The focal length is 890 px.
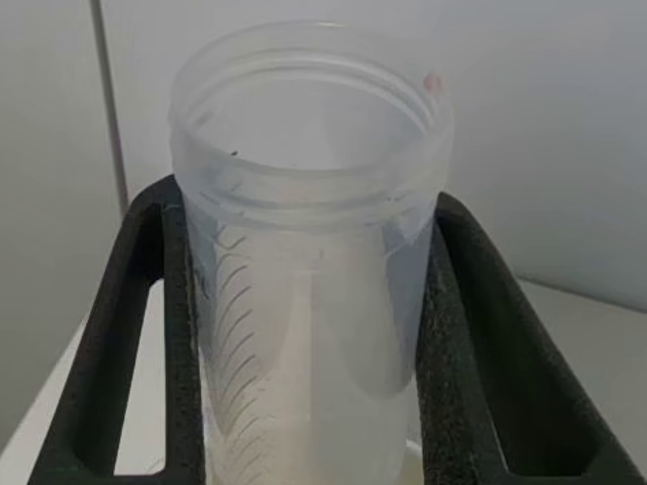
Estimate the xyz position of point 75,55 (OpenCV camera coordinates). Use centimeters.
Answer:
(-8.9, -6.7, 30.8)

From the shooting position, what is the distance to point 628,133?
27.5cm

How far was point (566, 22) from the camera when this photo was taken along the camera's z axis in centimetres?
25.3

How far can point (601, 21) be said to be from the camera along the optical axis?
0.250 metres

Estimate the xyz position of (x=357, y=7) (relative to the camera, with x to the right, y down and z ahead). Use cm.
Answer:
(0.9, -7.0, 26.5)

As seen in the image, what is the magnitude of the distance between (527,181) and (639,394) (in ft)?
0.250

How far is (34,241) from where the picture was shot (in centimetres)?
39.6

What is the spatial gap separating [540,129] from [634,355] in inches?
3.27

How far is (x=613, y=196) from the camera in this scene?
29.3cm

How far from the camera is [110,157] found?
0.341 meters

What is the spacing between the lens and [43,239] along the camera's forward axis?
0.393 metres

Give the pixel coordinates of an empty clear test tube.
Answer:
[312,291]

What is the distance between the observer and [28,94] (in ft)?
1.082
